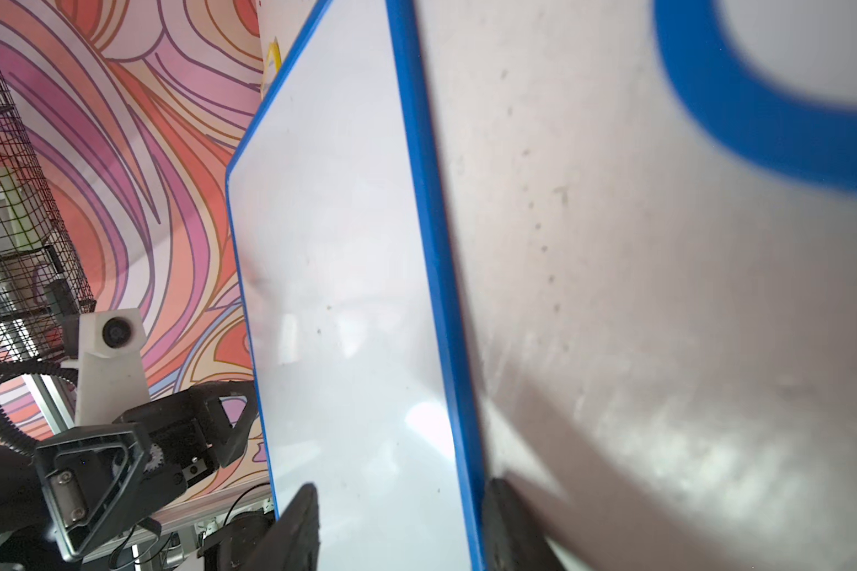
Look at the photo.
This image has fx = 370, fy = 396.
Measured along the approach axis, the fingertips are short of the whiteboard located at x=336, y=207 by 2.9 inches.
In this image, the whiteboard located at x=336, y=207 sits on the gripper's left.
In the gripper's frame, the whiteboard located at x=336, y=207 sits relative to its pointing line, up or down, at 2.1 inches up.
